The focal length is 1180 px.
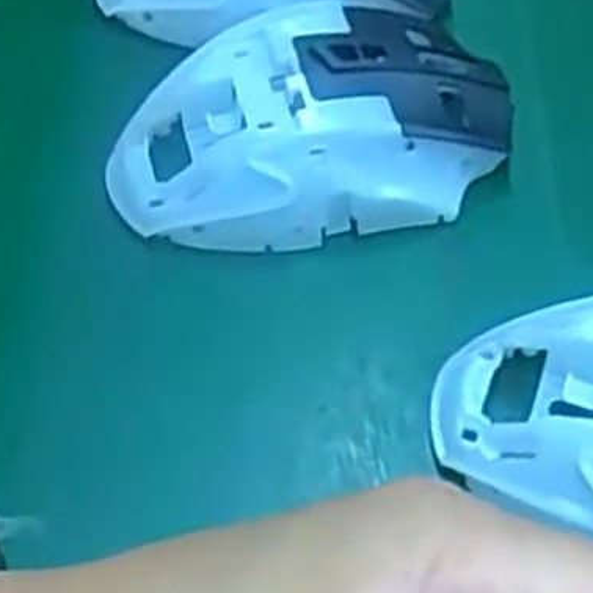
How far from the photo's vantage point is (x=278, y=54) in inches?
12.89

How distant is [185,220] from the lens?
32.2cm

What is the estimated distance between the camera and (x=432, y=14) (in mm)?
373

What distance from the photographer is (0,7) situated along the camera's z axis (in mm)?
418

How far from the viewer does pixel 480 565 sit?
15.2 centimetres

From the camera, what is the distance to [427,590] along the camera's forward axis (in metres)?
0.149

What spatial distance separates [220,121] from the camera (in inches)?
12.93

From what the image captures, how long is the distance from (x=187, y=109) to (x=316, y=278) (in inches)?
2.40

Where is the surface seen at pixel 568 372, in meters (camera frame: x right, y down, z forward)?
(0.064, 0.018, 0.281)

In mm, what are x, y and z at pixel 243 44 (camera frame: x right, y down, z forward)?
(-15, -72, 334)

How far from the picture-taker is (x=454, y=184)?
1.092 ft

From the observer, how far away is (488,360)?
29.8 cm

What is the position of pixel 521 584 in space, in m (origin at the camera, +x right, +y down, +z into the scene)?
(0.028, 0.035, 0.151)

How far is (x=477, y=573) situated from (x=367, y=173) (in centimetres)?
18.3
